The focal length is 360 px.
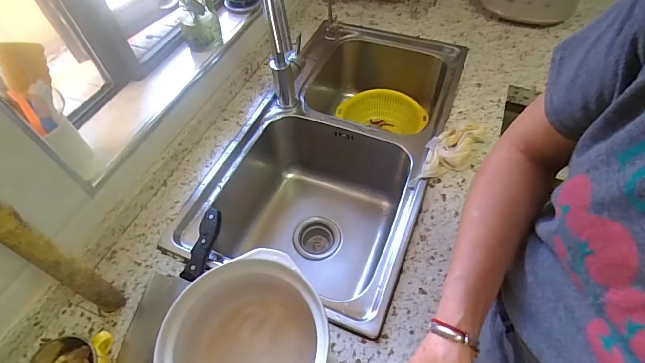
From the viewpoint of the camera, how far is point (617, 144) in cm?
23.6

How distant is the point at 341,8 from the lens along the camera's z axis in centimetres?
102.8

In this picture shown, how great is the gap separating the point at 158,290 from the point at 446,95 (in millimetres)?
711

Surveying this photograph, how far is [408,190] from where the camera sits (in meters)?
0.680

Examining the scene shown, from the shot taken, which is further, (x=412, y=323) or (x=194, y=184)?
(x=194, y=184)

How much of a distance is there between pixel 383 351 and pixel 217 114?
57.8 centimetres

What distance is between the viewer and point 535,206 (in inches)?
14.42

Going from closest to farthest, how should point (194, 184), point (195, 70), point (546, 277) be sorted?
1. point (546, 277)
2. point (194, 184)
3. point (195, 70)

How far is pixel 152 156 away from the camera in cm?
66.0

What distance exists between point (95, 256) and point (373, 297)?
46.6 centimetres

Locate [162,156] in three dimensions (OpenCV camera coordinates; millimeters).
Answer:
(-304, -47, 678)

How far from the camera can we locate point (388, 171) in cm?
83.5

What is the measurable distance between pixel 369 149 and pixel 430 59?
0.324 metres

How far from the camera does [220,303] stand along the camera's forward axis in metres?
0.513

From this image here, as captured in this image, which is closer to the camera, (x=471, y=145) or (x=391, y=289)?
(x=391, y=289)

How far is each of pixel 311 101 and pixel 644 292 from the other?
968 mm

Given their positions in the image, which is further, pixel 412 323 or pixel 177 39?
pixel 177 39

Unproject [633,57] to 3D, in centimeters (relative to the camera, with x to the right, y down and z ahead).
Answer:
(20.3, -8.1, 23.4)

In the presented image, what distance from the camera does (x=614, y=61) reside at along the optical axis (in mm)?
251

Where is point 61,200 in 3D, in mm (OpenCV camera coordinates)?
(-375, 28, 512)

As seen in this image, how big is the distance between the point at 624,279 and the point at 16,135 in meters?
0.617

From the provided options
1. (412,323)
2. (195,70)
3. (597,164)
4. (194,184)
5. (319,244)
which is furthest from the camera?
(319,244)

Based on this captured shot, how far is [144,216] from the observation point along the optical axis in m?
0.656
